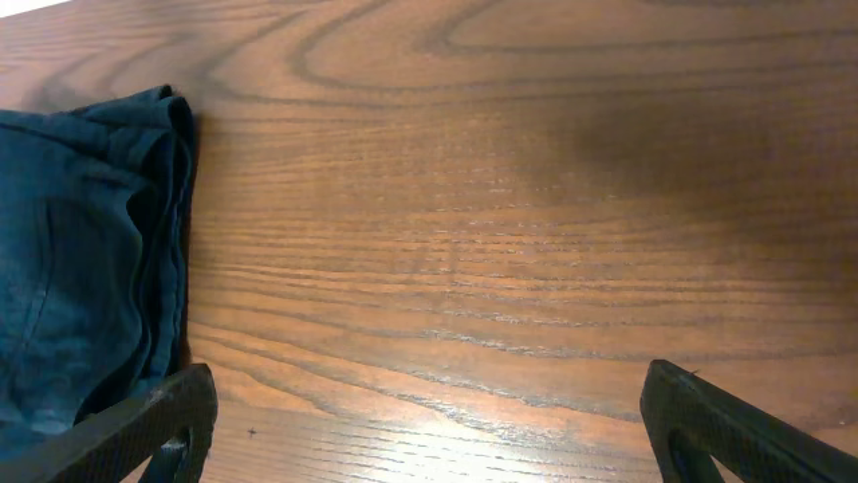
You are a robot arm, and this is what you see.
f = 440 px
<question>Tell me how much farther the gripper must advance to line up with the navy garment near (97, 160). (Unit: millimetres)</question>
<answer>249 millimetres.</answer>
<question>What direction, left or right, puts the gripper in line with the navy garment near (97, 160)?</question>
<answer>Left.</answer>
